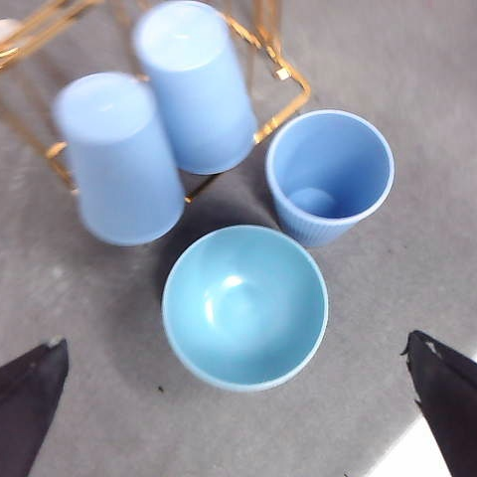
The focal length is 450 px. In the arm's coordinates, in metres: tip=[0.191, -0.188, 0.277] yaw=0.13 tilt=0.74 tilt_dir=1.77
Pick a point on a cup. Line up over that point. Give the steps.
Cup: pixel (329, 166)
Going straight down, the gripper lands at: (261, 396)
Gap right in the picture: about 0.061 m
Gap up in the picture: about 0.175 m
Picture right, in the arm's axes = (cos(yaw), sin(yaw)) = (cos(0.13), sin(0.13)) = (0.992, 0.130)
Picture up, in the arm's axes = (-sin(yaw), cos(yaw)) = (-0.130, 0.992)
Move = gap right * picture right + gap up * picture up = 0.061 * (0.992, 0.130) + 0.175 * (-0.130, 0.992) = (0.038, 0.182) m
New position = tip + move = (0.191, -0.188) + (0.038, 0.182) = (0.229, -0.006) m
Length of the move = sqrt(0.038^2 + 0.182^2) = 0.186 m
Lined up before the move (within 0.02 m)? 0.186 >= 0.02, so no
